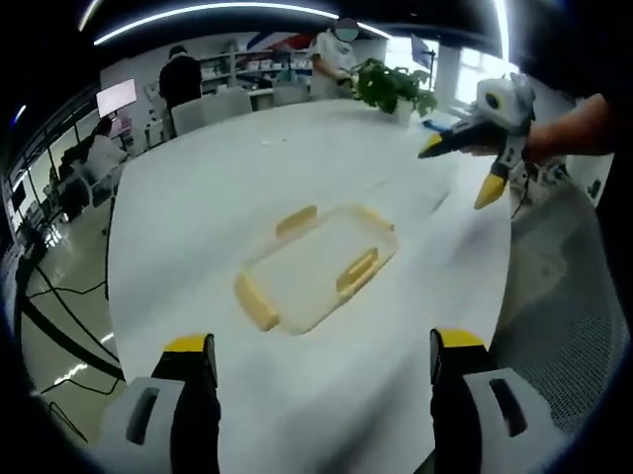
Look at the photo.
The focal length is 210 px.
farther from viewpoint the broad white worktop at 199,188 vs point 335,73: point 335,73
the potted plant at 394,89 z distance from camera: 66.4 centimeters
viewer distance to point 384,391: 13.4 centimeters
Euclidean the broad white worktop at 199,188–the potted plant at 394,89: 79.8 centimeters
dist point 384,391 to point 326,98: 179.8 centimeters
